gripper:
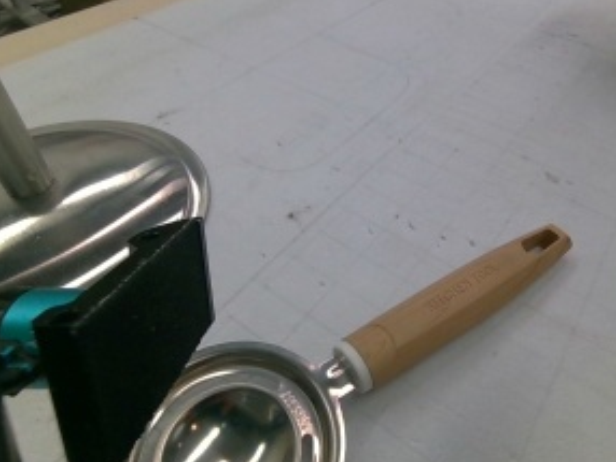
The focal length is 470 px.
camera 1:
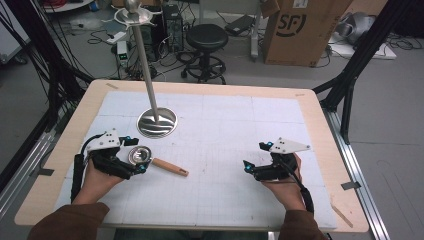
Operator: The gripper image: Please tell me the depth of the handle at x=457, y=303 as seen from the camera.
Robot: 181 mm.
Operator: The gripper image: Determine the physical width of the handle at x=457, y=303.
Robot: 21 mm.
